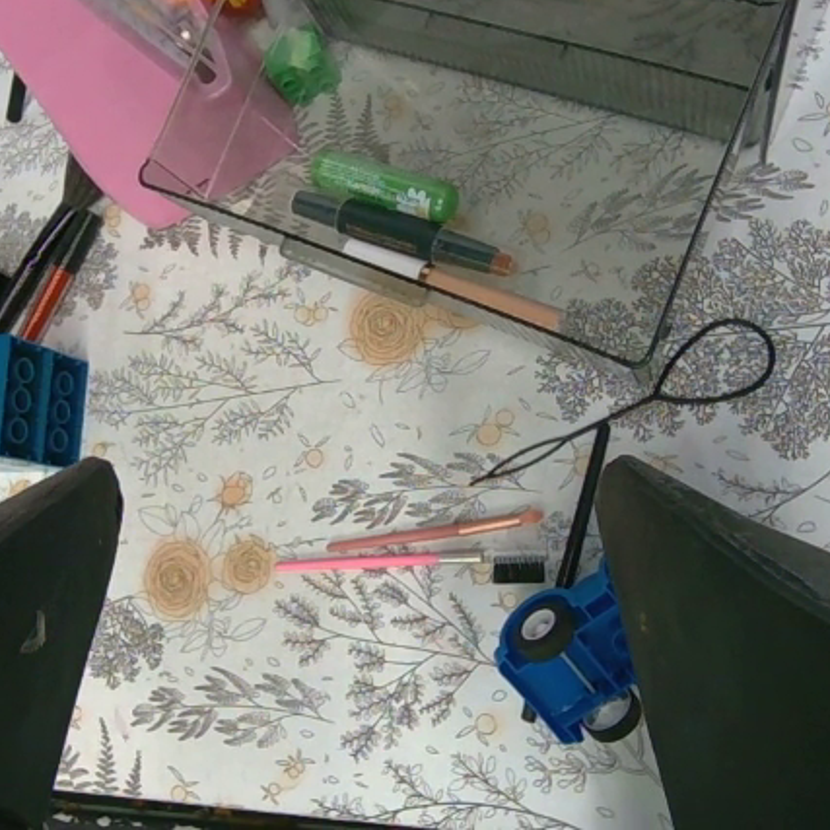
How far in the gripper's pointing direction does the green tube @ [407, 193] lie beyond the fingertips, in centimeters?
21.3 cm
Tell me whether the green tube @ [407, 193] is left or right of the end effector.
right
